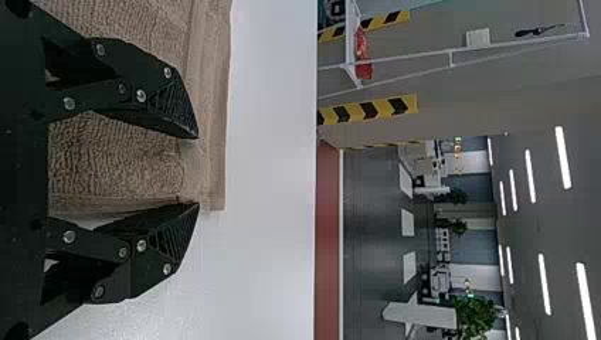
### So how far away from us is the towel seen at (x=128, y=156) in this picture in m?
0.17

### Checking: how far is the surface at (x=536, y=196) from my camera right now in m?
6.90

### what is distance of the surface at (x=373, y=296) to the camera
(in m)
3.89

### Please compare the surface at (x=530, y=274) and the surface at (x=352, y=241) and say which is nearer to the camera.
surface at (x=352, y=241)

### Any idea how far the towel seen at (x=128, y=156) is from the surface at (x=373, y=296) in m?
4.18

